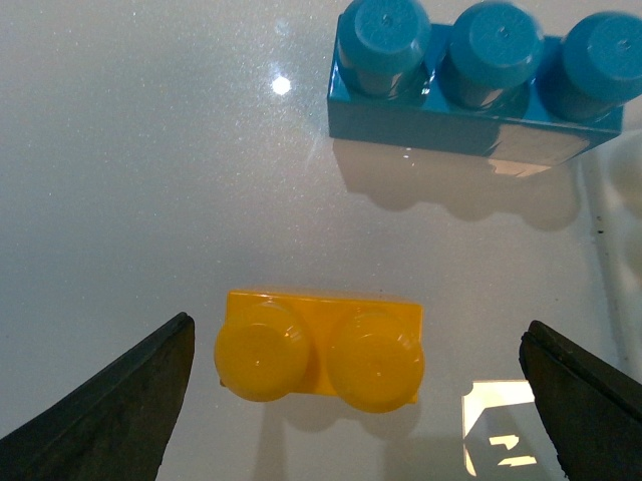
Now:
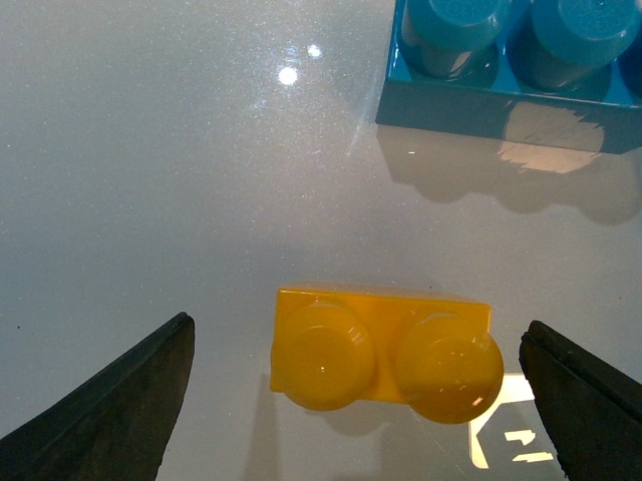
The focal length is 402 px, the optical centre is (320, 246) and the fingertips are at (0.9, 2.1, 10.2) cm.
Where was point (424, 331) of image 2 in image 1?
[354, 329]
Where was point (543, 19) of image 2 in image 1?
[457, 47]
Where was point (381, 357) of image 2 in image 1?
[320, 354]
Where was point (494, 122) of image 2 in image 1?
[433, 137]
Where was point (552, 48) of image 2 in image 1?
[467, 73]
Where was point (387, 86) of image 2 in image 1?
[331, 105]
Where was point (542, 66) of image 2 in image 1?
[465, 88]
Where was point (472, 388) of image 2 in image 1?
[394, 380]
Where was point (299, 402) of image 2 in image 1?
[239, 394]
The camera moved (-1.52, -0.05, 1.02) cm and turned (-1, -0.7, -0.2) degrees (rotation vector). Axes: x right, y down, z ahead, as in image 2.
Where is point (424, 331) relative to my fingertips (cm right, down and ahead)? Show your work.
Match in image 1: (354, 329)
Lens distortion: small
With the camera's turn undone = (354, 329) rotated by (1, 0.7, 0.2) degrees = (359, 322)
Disparity in x = 359 - 424 = -65 px
Pixels from centre = 359 - 320 = 39 px
Depth = (focal length × move right - pixels from centre × move ahead) / disparity = (402 × (-1.52) - 39 × 1.02) / (-65) = (-611.04 - 39.78) / (-65) = -650.82 / (-65) = 10.0 cm
Right of the camera = (x - centre x) × depth / focal length = (424 - 320) × 10.0 / 402 = 2.6 cm
Down from the camera = (y - centre y) × depth / focal length = (331 - 246) × 10.0 / 402 = 2.1 cm
Offset = (right, down, depth) - fingertips = (2.6, 2.1, 10.0) - (0.9, 2.1, 10.2) = (1.7, 0.0, -0.2) cm
Would closing now pinch that exact spot? yes
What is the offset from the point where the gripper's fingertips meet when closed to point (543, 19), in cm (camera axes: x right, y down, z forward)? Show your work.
Match in image 1: (457, 47)
Lens distortion: small
With the camera's turn undone = (457, 47) rotated by (1, 0.7, 0.2) degrees = (464, 38)
Disparity in x = 464 - 543 = -79 px
Pixels from centre = 464 - 320 = 144 px
Depth = (focal length × move right - pixels from centre × move ahead) / disparity = (402 × (-1.52) - 144 × 1.02) / (-79) = (-611.04 - 146.88) / (-79) = -757.92 / (-79) = 9.6 cm
Right of the camera = (x - centre x) × depth / focal length = (543 - 320) × 9.6 / 402 = 5.3 cm
Down from the camera = (y - centre y) × depth / focal length = (19 - 246) × 9.6 / 402 = -5.4 cm
Offset = (right, down, depth) - fingertips = (5.3, -5.4, 9.6) - (0.9, 2.1, 10.2) = (4.4, -7.5, -0.6) cm
Would closing now pinch that exact spot? no
